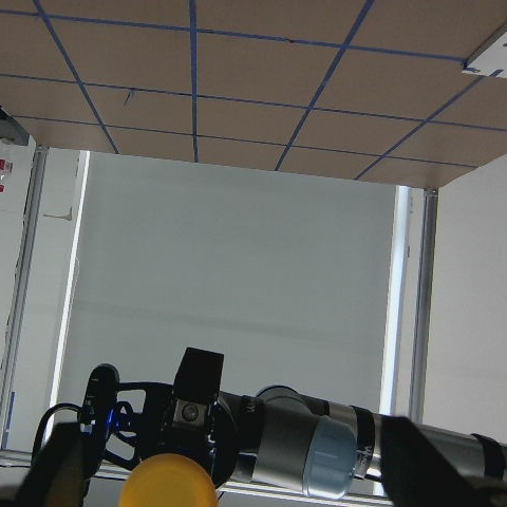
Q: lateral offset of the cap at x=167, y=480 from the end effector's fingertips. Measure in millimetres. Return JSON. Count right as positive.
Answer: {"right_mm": -30}
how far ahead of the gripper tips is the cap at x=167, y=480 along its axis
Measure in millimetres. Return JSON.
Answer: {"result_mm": 154}
